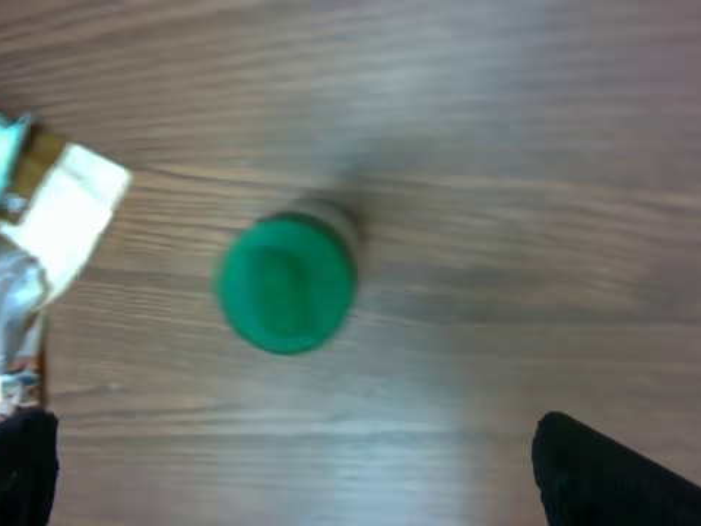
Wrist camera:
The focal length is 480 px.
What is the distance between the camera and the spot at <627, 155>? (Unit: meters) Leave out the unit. 0.274
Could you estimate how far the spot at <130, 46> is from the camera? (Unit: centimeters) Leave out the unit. 28.0
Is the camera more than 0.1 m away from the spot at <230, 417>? Yes
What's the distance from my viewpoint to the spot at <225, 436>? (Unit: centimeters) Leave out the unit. 33.3
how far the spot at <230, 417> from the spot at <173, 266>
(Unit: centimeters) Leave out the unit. 11.4
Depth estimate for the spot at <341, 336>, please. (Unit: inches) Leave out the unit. 12.2
